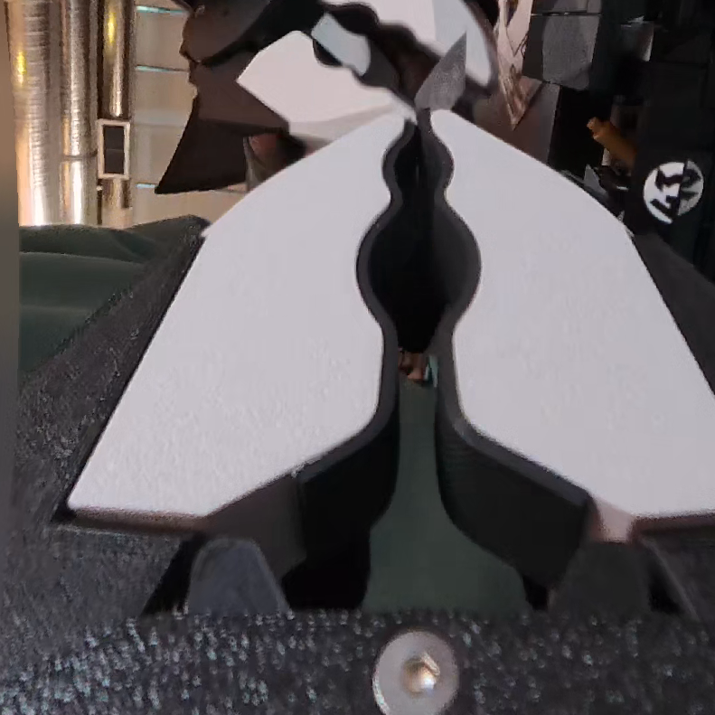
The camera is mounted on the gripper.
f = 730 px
Q: Please report the distance between the lens and the spot at (290,556). Answer in a sentence.
A: It's roughly 7.7 cm from the lens.
Q: camera to the spot at (695,151) longer than camera to the spot at (277,461)? Reply YES or NO.
A: YES
Q: What's the camera's distance to the spot at (569,421)? Tell me briefly.
A: 7.4 cm, roughly.
Q: Say the depth of the spot at (655,561). Answer in a sentence.
A: The spot at (655,561) sits about 6.5 cm away.
Q: What's the distance from my viewpoint to the spot at (286,12)? Tell me briefly.
A: 24.4 cm, roughly.
